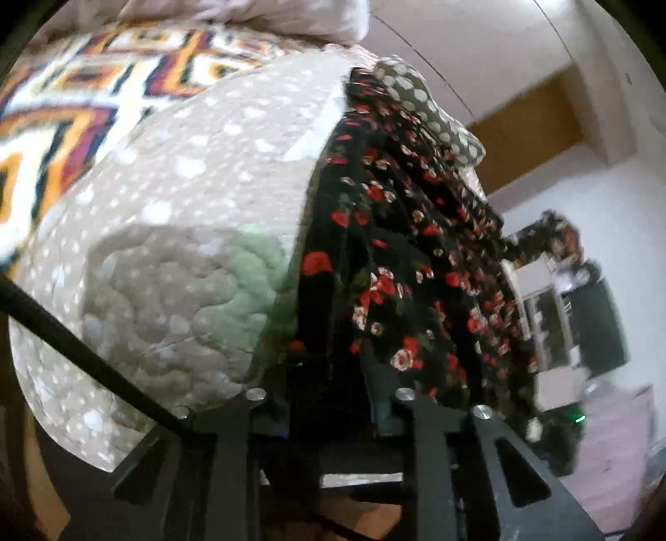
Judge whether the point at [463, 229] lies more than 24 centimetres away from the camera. Yes.
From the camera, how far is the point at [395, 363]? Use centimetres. About 12.9 centimetres.
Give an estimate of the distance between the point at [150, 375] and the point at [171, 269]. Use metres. About 0.042 metres.
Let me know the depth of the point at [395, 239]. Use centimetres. About 18.6 centimetres.
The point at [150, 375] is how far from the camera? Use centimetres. About 7.4 centimetres.
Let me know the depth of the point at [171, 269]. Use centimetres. About 8.7 centimetres.
